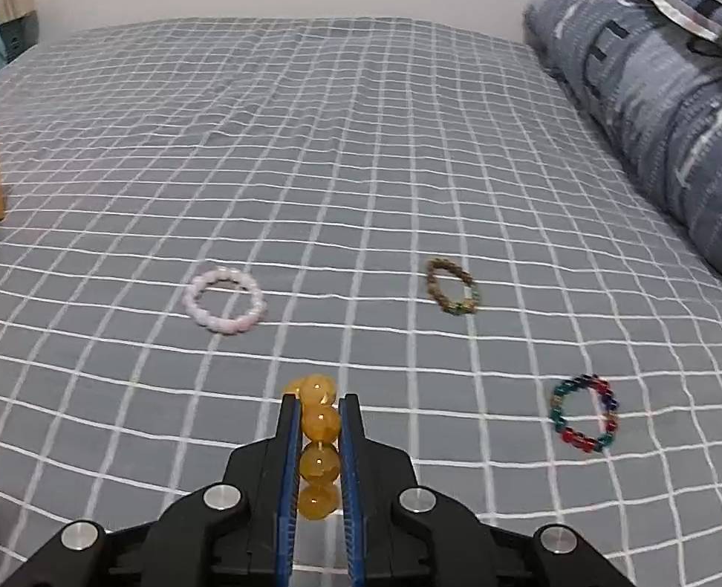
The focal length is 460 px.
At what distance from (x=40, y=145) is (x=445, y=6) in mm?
962

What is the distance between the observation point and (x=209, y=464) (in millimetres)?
259

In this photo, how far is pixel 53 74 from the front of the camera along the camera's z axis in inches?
32.22

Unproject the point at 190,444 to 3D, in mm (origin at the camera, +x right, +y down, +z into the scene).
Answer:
(-108, 98, 268)

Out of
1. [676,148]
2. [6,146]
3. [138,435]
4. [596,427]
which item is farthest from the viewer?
[6,146]

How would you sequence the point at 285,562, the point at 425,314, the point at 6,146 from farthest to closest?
1. the point at 6,146
2. the point at 425,314
3. the point at 285,562

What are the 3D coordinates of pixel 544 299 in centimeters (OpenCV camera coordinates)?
(17.0, 0.5, 39.8)

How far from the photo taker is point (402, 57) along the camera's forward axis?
873mm

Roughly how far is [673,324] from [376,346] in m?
0.30

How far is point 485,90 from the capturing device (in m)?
0.81

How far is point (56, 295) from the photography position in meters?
0.35

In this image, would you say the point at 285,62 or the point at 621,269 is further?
the point at 285,62

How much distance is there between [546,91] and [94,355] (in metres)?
0.93

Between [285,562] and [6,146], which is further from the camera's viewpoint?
[6,146]

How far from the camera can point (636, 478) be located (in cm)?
26.7

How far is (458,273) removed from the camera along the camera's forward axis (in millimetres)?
413

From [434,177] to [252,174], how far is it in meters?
0.23

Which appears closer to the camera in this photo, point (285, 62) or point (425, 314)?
point (425, 314)

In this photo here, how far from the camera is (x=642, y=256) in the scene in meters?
0.47

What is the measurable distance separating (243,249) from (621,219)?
0.48m

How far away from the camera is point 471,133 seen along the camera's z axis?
687 mm

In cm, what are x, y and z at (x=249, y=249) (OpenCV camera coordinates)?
(-10.6, -4.2, 42.5)

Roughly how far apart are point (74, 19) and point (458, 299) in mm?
1354
